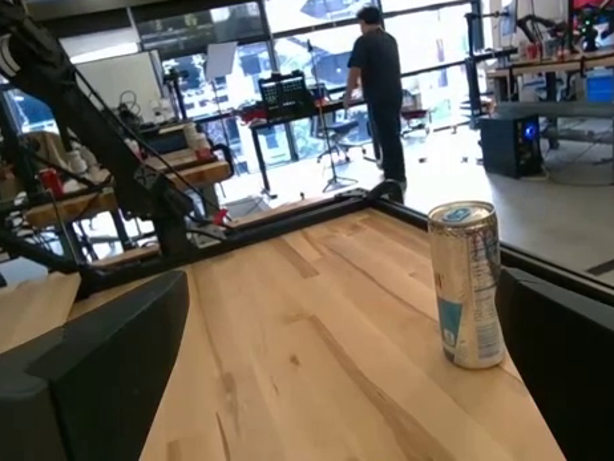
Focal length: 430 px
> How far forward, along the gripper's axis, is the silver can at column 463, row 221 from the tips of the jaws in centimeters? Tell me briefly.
20.9 cm from the fingertips.
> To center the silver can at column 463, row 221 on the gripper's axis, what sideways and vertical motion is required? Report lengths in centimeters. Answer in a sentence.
Move the gripper 10.4 cm right and 5.7 cm down.
